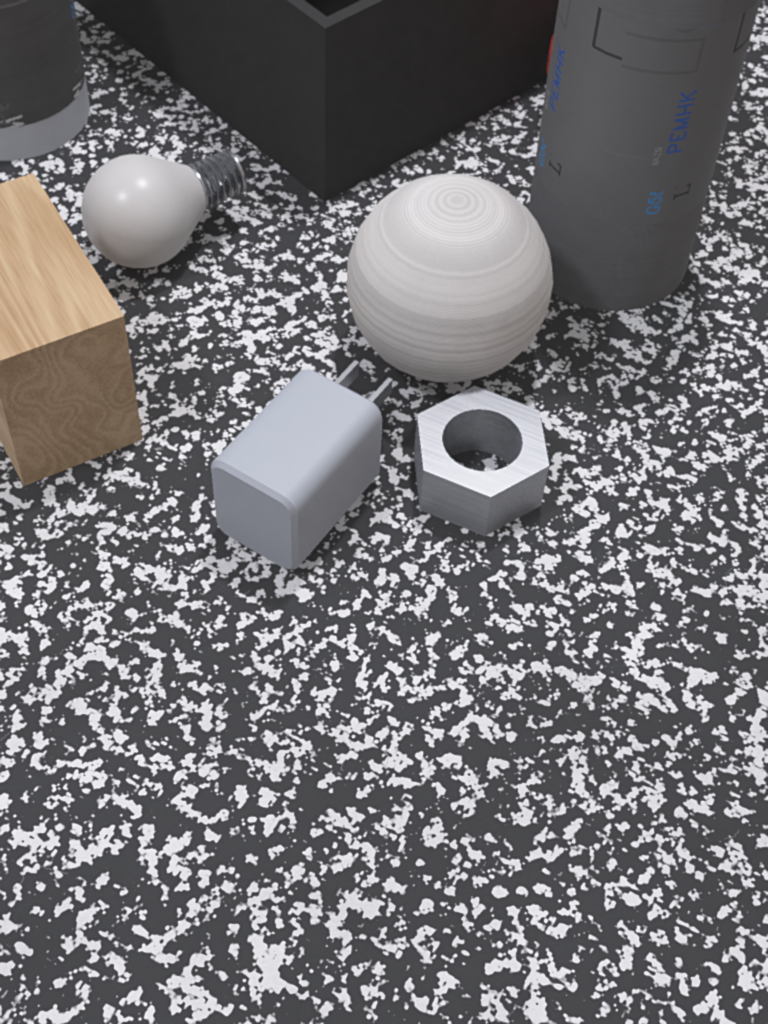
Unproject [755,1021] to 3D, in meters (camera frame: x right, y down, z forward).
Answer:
(0.093, 0.128, 0.363)

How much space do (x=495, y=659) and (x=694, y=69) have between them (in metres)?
0.185

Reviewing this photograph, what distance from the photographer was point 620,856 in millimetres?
388

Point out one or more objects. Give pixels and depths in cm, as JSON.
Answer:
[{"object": "ball", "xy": [449, 278], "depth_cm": 43.7}, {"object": "bulb", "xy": [154, 204], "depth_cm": 48.8}]

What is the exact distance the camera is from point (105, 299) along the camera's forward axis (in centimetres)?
42.7

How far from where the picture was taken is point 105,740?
404 mm

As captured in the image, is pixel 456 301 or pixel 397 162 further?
pixel 397 162

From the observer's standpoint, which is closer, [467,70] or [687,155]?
[687,155]

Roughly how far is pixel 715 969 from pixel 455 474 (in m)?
0.158

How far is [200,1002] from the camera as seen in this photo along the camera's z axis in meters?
0.361

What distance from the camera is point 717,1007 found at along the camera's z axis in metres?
0.365

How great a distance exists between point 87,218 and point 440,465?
15.6cm

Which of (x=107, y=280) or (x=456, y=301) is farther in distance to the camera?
(x=107, y=280)

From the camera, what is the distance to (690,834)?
1.289 ft

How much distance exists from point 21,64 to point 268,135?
9.2 centimetres

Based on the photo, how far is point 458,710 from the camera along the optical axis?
413mm

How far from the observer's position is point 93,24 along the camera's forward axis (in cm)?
60.1

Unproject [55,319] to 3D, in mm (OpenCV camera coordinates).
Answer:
(-96, -56, 422)
